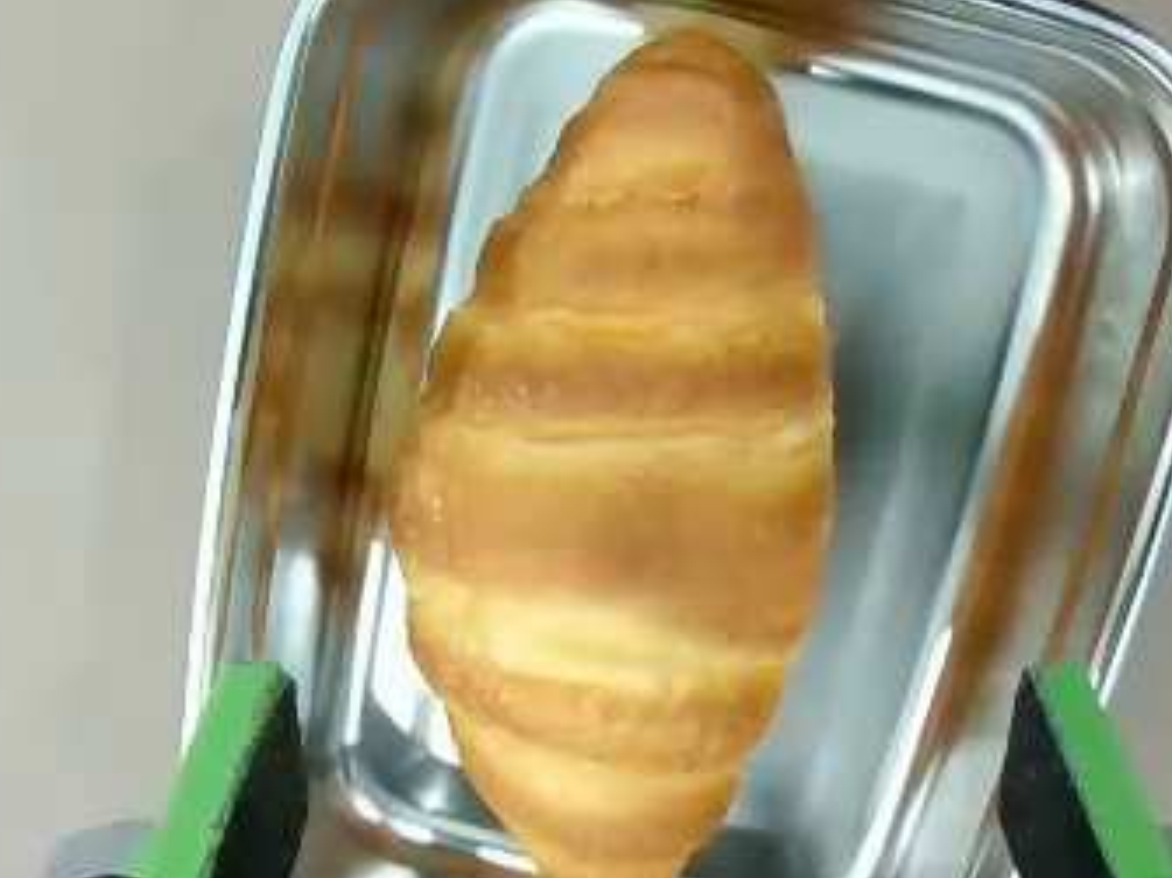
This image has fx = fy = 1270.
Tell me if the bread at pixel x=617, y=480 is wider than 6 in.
no
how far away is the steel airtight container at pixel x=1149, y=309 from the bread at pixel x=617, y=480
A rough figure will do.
Close to 8 cm.
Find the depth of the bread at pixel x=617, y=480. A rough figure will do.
It's about 17 cm away.
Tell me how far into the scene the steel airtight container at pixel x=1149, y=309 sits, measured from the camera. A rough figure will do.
I'd say 17 cm.
